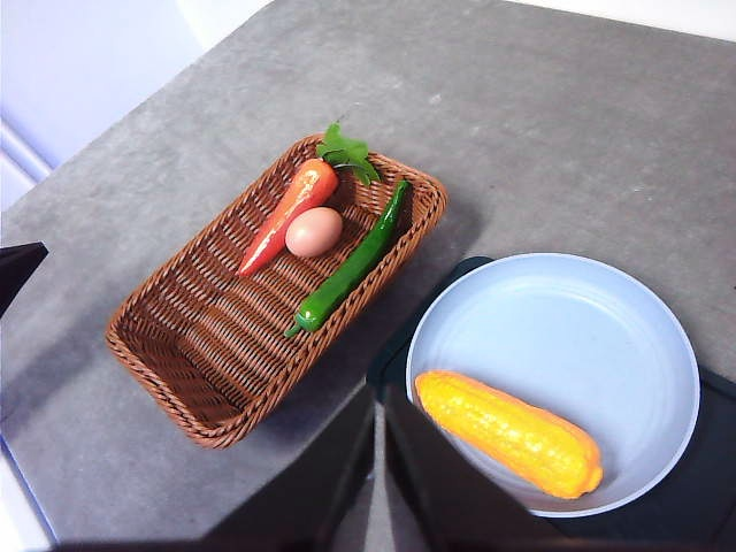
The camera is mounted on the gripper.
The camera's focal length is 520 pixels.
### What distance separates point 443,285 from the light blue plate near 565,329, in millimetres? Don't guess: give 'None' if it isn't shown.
about 110 millimetres

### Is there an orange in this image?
no

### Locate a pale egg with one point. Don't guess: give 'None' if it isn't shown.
314,231

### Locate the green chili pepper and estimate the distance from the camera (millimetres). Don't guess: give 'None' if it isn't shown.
351,263, 465 millimetres

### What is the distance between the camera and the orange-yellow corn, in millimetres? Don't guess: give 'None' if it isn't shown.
about 342 millimetres

